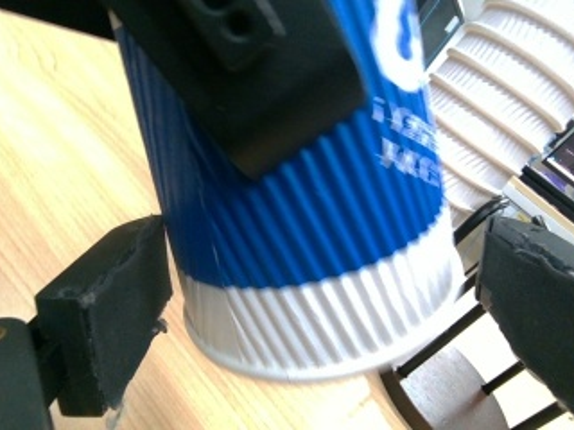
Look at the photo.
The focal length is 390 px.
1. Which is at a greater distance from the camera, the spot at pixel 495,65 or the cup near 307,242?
The spot at pixel 495,65.
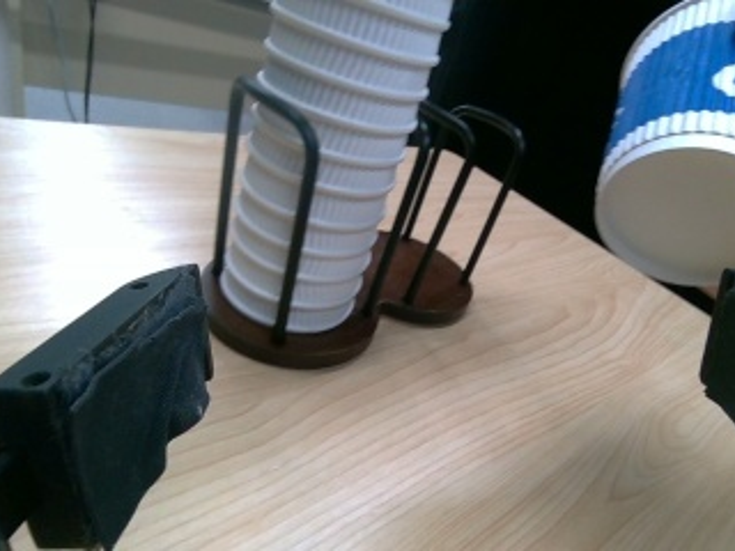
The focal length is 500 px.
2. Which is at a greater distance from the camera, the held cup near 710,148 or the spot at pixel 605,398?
The spot at pixel 605,398.
